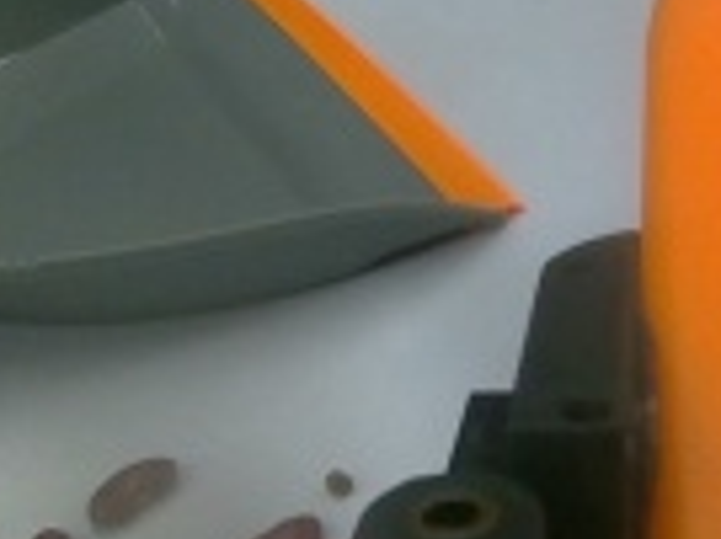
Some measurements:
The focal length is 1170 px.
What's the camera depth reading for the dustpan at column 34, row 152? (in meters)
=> Around 0.327 meters.
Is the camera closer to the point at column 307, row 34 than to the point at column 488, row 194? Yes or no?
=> No.
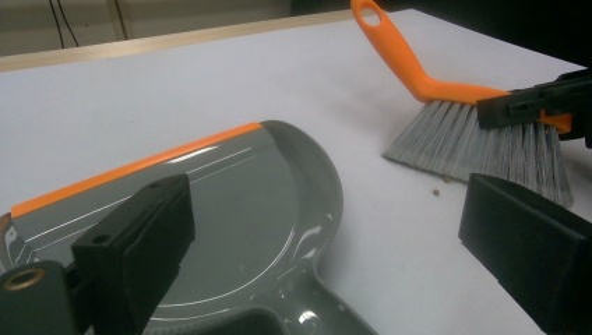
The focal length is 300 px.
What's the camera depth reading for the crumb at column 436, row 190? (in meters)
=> Around 0.233 meters.
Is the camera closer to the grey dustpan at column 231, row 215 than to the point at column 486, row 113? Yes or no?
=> Yes.
